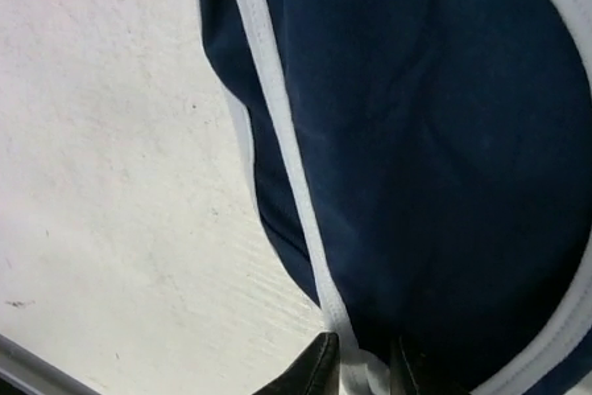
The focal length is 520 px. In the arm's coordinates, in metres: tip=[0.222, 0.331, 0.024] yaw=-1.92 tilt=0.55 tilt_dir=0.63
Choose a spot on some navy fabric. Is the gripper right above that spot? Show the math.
Navy fabric: pixel (437, 81)
Where the gripper would land: (354, 337)
Offset right in the picture ≈ 0.014 m
Offset up in the picture ≈ 0.069 m
Picture right, in the arm's axes = (cos(yaw), sin(yaw)) = (cos(-1.92), sin(-1.92)) = (-0.342, -0.940)
Picture up, in the arm's axes = (-sin(yaw), cos(yaw)) = (0.940, -0.342)
Move = offset right · picture right + offset up · picture up = 0.014 · (-0.342, -0.940) + 0.069 · (0.940, -0.342) = (0.060, -0.037) m
Goal = tip + move = (0.222, 0.331) + (0.060, -0.037) = (0.282, 0.294) m
Length of the move = √(0.060² + (-0.037)²) = 0.070 m
Lined up (within 0.02 m)? 0.070 ≥ 0.02, so no
